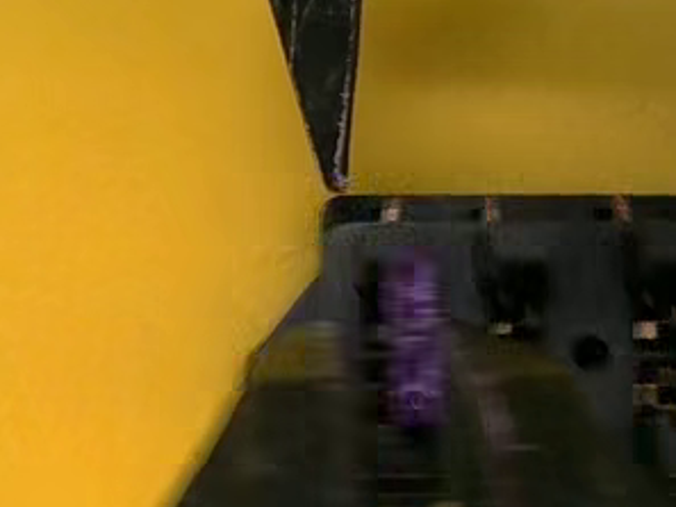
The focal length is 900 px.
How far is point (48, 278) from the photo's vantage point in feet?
0.429

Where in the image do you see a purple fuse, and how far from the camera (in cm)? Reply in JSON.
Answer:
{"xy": [413, 337], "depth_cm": 11.4}

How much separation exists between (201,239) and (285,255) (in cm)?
1.3

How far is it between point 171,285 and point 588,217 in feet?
0.201

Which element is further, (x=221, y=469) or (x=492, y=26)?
(x=492, y=26)

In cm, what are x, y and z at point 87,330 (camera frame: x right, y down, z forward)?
(-3.7, 1.1, 12.9)

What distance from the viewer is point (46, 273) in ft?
0.430

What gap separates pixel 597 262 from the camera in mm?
119

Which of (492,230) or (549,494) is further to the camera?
(492,230)

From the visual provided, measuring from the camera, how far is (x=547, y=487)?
0.222 feet

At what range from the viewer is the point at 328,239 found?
4.79 inches

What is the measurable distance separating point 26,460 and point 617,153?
0.327ft

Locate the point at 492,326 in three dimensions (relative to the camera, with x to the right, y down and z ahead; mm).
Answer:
(20, 10, 118)

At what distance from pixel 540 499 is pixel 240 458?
0.023 m

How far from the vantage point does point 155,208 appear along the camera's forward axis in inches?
5.27

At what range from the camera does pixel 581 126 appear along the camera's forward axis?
0.141m

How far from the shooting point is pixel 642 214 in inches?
5.03
